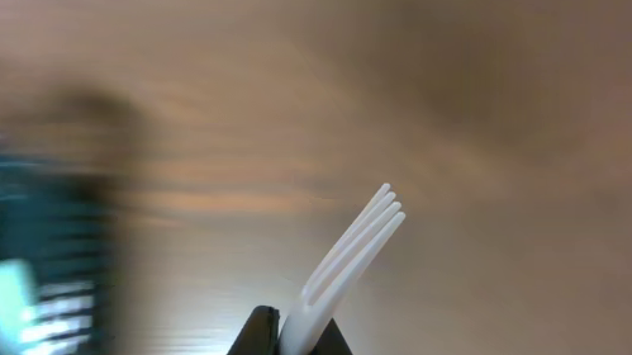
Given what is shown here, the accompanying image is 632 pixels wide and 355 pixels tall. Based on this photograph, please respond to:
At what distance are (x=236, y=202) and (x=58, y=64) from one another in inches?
7.49

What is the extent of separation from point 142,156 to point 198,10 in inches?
4.77

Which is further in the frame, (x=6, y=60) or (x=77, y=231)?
(x=6, y=60)

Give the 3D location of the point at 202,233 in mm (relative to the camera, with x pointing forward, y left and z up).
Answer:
(297, 84, -41)

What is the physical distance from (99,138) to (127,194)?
5.1 cm

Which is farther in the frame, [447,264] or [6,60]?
[6,60]

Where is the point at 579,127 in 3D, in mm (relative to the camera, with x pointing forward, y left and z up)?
(282, -173, 33)

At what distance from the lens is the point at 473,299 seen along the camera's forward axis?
0.904 feet

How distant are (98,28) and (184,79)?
0.291 feet

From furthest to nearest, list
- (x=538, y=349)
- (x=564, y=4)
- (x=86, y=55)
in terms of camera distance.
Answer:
(x=86, y=55) > (x=564, y=4) > (x=538, y=349)

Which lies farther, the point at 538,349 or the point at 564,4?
the point at 564,4

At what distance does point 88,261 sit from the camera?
0.964 feet

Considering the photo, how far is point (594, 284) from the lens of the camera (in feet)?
0.887

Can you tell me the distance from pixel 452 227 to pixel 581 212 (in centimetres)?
8.1

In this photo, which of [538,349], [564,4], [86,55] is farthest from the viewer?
[86,55]

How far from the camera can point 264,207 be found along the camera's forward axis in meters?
0.295

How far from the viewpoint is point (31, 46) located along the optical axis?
1.074ft

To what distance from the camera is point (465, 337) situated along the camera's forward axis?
0.896ft

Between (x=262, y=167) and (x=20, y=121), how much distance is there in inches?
8.21

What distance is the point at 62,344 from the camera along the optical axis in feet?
0.942

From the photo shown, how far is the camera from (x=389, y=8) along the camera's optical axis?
0.303 m

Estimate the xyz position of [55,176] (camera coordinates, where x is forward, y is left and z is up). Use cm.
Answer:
(30.8, 20.5, 0.1)

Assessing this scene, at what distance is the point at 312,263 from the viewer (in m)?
0.287
